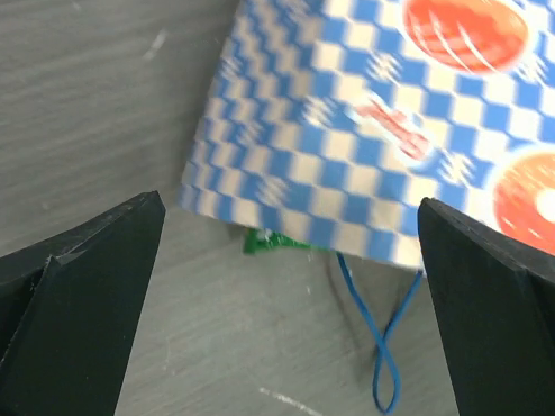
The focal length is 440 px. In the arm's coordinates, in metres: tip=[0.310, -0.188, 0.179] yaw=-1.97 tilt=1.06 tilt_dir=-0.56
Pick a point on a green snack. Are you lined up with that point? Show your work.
Green snack: pixel (261, 238)
Spot straight below the gripper: (274, 205)
Error right in the picture: about 0.019 m (measured in the arm's xy plane; from this camera angle, the point appears left of the landing spot)
Error up in the picture: about -0.016 m
Picture right, in the arm's axes = (cos(yaw), sin(yaw)) = (cos(-1.97), sin(-1.97)) = (-0.389, -0.921)
Picture up, in the arm's axes = (-sin(yaw), cos(yaw)) = (0.921, -0.389)
Move = error right * picture right + error up * picture up = 0.019 * (-0.389, -0.921) + (-0.016) * (0.921, -0.389) = (-0.022, -0.011) m
Target = tip + move = (0.310, -0.188) + (-0.022, -0.011) = (0.288, -0.199) m
Length of the move = sqrt((-0.022)^2 + (-0.011)^2) = 0.025 m
Lined up (within 0.02 m)? 0.025 >= 0.02, so no
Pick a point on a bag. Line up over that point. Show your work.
Bag: pixel (443, 39)
Spot straight below the gripper: (274, 205)
Error right in the picture: about 0.063 m
Error up in the picture: about 0.066 m
Picture right, in the arm's axes = (cos(yaw), sin(yaw)) = (cos(-1.97), sin(-1.97)) = (-0.389, -0.921)
Picture up, in the arm's axes = (-sin(yaw), cos(yaw)) = (0.921, -0.389)
Move = error right * picture right + error up * picture up = 0.063 * (-0.389, -0.921) + 0.066 * (0.921, -0.389) = (0.036, -0.084) m
Target = tip + move = (0.310, -0.188) + (0.036, -0.084) = (0.346, -0.272) m
Length of the move = sqrt(0.036^2 + (-0.084)^2) = 0.091 m
Lined up before moving (within 0.02 m)? 0.091 >= 0.02, so no
